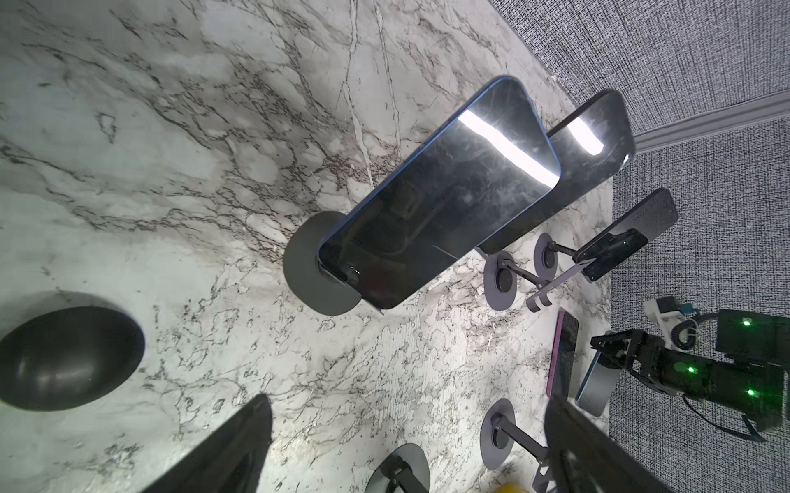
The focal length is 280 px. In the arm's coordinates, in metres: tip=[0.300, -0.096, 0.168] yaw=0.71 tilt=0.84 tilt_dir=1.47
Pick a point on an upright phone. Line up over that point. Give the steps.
Upright phone: at (441, 192)
Where the gripper would land: (279, 333)
Gap right in the picture ≈ 0.050 m
Gap up in the picture ≈ 0.085 m
Picture right, in the arm's axes = (cos(yaw), sin(yaw)) = (cos(0.71), sin(0.71)) = (0.758, 0.652)
Picture up, in the arm's axes = (-sin(yaw), cos(yaw)) = (-0.652, 0.758)
Move = gap right · picture right + gap up · picture up = 0.050 · (0.758, 0.652) + 0.085 · (-0.652, 0.758) = (-0.018, 0.097) m
Goal = tip + move = (0.300, -0.096) + (-0.018, 0.097) = (0.282, 0.001) m
Distance to move = √((-0.018)² + 0.097²) = 0.099 m
Lined up to begin with (within 0.02 m)? 0.099 ≥ 0.02, so no
